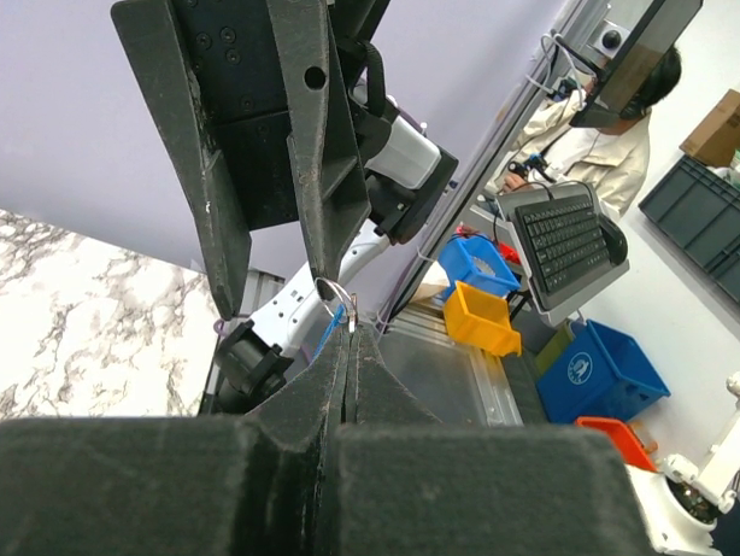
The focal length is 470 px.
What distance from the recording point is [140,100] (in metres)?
0.685

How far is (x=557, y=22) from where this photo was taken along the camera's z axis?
647 millimetres

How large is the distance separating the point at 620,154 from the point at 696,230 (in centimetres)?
106.1

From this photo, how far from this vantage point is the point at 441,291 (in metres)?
1.105

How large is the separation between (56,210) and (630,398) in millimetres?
2253

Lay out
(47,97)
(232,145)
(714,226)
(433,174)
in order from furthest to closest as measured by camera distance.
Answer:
(714,226), (47,97), (433,174), (232,145)

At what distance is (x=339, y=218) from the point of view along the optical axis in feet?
0.657

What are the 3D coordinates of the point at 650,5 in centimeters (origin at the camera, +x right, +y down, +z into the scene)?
(29.7, -28.9, 49.5)

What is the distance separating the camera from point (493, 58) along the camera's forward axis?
0.684 meters

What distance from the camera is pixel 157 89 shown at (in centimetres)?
17.1

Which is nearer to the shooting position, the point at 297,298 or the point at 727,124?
the point at 297,298

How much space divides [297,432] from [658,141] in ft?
10.218

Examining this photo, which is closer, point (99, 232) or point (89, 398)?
point (89, 398)

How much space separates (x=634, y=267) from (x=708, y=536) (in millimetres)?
2046

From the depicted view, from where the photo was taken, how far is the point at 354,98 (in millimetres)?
318

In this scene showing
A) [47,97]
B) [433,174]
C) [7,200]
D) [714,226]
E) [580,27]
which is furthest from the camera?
[714,226]

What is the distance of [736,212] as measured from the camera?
6.819 feet

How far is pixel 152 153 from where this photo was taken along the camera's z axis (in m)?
0.740

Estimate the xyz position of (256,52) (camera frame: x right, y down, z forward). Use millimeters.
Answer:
(-45, -90, 188)

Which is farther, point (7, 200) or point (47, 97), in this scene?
point (7, 200)

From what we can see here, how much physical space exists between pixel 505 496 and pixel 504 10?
74.7cm

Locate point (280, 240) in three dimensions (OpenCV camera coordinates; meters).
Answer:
(-0.164, -0.068, 0.864)

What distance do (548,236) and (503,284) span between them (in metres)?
0.442
